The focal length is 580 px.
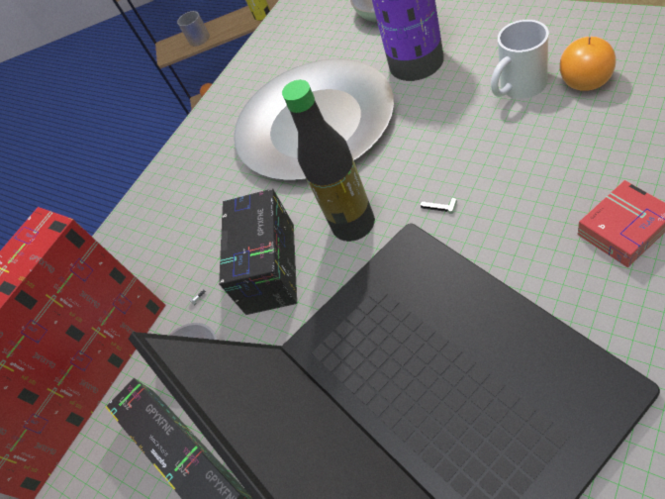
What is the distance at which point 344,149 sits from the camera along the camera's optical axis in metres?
0.650

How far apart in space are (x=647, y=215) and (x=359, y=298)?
0.335 meters

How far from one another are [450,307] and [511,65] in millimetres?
351

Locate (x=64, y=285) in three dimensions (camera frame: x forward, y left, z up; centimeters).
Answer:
(64.3, 28.9, -3.9)

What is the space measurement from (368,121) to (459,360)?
15.83 inches

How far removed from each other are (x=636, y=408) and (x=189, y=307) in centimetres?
53.4

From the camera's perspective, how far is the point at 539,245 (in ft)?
2.216

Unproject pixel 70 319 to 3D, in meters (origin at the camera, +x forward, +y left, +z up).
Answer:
(0.660, 0.290, -0.078)

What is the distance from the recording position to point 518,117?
79.4cm

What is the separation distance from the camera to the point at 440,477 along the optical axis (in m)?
0.555

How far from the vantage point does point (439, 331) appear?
2.095 feet

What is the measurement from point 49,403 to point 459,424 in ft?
1.481

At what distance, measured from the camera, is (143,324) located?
2.487ft

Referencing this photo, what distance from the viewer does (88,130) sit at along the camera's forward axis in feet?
8.379

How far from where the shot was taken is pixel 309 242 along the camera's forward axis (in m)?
0.776

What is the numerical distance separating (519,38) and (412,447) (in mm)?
569

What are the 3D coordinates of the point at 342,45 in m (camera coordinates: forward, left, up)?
(0.992, -0.018, 0.348)

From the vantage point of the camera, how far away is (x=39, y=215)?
0.649 meters
